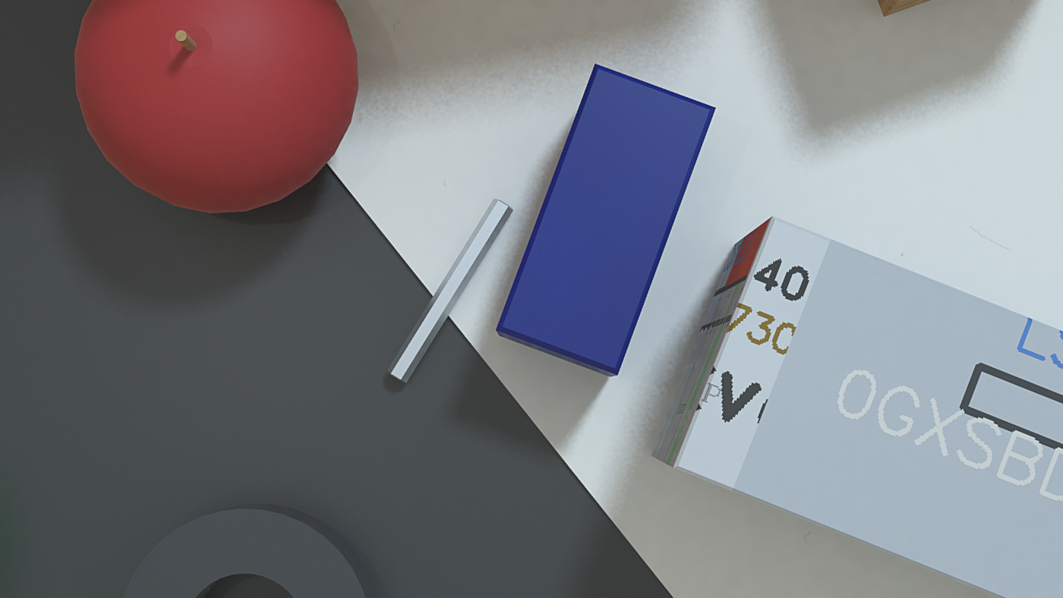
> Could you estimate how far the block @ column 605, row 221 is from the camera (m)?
0.387
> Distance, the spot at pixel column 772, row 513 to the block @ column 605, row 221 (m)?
0.097
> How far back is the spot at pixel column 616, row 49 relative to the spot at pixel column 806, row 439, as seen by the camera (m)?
0.077
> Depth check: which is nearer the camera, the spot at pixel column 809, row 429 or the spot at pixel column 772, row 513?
spot at pixel column 809, row 429
